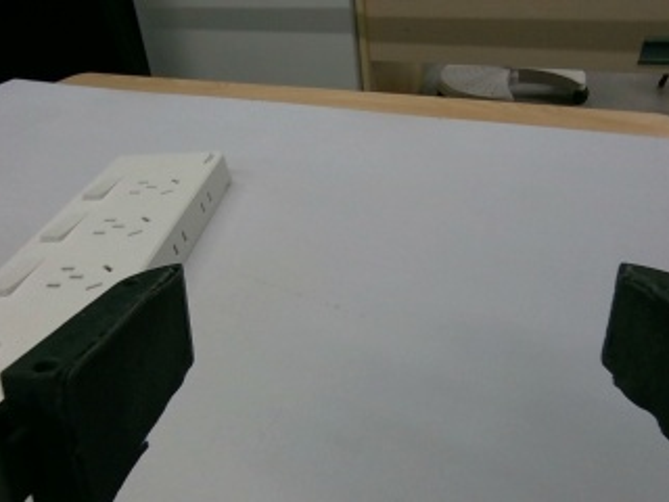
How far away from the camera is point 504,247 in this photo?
0.253 meters

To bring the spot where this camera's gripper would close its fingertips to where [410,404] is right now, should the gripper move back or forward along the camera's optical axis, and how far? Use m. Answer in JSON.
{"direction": "forward", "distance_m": 0.073}

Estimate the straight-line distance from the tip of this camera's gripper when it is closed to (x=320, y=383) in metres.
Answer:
0.103

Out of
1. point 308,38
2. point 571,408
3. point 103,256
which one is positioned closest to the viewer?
point 571,408

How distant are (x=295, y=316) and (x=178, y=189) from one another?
129 millimetres

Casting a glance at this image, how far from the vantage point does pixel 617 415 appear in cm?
16.9

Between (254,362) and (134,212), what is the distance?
13.5 cm

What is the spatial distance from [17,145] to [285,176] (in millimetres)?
299

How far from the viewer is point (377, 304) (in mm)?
232

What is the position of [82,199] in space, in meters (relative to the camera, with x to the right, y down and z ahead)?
(-0.165, -0.034, 0.306)

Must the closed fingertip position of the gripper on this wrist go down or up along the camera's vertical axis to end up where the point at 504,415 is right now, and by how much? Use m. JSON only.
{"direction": "down", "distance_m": 0.058}

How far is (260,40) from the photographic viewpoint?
1583mm

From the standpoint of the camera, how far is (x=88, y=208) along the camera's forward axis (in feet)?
0.967

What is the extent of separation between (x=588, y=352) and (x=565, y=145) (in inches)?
7.92

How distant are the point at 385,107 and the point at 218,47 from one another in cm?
139.8

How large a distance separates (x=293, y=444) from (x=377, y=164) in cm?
22.6

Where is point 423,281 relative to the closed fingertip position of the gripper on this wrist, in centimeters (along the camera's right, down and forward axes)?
(3.3, 1.0, 12.9)

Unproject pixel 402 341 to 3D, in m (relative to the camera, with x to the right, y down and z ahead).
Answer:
(0.032, 0.042, 0.211)

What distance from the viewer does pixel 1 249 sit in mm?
314

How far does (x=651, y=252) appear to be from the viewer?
236mm

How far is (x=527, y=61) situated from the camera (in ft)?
4.352

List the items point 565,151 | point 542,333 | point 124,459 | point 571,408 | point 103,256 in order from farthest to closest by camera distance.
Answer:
point 565,151 → point 103,256 → point 542,333 → point 571,408 → point 124,459

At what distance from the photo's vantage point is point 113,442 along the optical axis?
69mm

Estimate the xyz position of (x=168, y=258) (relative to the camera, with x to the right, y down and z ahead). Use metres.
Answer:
(-0.094, 0.004, 0.263)

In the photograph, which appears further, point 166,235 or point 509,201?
point 509,201

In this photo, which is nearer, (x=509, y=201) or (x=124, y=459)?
(x=124, y=459)
